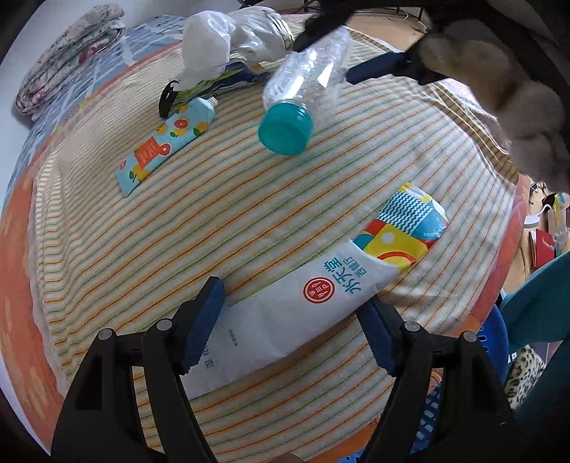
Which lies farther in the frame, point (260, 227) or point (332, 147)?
point (332, 147)

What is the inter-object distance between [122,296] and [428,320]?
201 millimetres

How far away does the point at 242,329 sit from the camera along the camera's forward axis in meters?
0.106

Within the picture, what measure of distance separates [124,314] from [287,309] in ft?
0.359

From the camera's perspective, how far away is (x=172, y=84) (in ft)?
0.473

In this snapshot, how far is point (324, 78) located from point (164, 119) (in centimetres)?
14.8

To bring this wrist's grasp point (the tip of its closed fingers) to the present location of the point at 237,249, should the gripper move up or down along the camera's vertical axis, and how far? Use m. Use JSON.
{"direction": "up", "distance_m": 0.021}

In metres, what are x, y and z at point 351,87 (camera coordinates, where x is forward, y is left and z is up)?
(0.184, -0.066, 0.140)

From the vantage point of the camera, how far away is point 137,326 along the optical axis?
0.105 m

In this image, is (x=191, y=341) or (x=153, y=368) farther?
(x=191, y=341)

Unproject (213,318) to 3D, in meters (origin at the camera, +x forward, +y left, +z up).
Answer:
(0.093, 0.034, -0.044)

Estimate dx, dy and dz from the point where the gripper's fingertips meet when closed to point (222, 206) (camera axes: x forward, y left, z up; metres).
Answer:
(0.003, 0.040, 0.047)

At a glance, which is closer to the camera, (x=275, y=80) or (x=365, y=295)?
(x=365, y=295)

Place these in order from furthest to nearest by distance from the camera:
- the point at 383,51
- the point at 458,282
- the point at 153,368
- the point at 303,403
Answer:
the point at 383,51, the point at 458,282, the point at 303,403, the point at 153,368

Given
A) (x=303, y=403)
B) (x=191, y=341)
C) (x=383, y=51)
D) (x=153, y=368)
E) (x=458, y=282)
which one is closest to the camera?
(x=153, y=368)

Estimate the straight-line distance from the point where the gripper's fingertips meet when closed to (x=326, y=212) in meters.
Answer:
0.049

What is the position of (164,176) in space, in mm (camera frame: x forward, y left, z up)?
(144, 92, 37)

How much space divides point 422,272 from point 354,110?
143mm

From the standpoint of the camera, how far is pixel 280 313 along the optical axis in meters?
0.106

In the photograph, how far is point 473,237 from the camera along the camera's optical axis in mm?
128

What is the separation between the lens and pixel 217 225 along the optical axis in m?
0.130

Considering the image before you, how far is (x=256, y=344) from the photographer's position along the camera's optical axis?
10.2 cm

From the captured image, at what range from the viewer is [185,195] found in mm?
138

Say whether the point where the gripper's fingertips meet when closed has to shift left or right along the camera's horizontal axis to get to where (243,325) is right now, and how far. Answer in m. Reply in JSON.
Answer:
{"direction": "left", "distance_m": 0.022}

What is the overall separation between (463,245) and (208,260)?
18.0cm

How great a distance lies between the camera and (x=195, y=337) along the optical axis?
7.1 centimetres

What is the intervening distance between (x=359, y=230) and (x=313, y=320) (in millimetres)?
60
